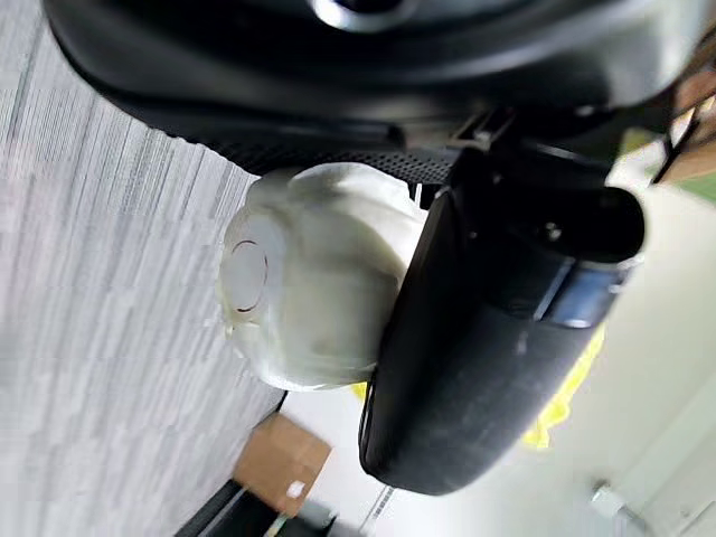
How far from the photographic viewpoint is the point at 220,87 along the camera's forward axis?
3.17 inches

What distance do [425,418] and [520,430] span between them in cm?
1.7

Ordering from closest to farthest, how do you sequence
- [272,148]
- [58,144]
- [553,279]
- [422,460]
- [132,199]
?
[553,279] → [422,460] → [272,148] → [58,144] → [132,199]

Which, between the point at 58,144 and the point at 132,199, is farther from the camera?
the point at 132,199

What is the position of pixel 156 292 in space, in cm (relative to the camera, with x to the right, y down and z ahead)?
(-72.6, 3.3, 113.5)

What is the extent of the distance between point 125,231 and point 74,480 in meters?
0.958

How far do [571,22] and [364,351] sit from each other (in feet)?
0.250

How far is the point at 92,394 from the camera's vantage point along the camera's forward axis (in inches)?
42.41

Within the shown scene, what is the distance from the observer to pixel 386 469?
76 mm

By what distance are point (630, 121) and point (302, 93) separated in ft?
0.290

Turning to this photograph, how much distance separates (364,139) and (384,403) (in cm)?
6.1

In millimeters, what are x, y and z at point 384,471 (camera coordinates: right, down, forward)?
(2, 43, 77)

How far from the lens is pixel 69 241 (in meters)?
0.769

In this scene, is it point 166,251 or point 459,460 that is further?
point 166,251

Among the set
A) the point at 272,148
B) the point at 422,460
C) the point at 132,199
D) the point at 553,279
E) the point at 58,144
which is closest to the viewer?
the point at 553,279

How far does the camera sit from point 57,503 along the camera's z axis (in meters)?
1.151

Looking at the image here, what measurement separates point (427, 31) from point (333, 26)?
0.062ft

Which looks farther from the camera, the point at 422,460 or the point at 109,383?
the point at 109,383

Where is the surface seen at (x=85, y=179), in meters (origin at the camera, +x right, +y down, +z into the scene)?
(-0.622, -0.222, 0.732)

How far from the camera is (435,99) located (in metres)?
0.076

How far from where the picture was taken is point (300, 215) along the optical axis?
99 millimetres

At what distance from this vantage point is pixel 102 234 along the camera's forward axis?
840 millimetres

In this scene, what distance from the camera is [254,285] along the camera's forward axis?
10.3cm
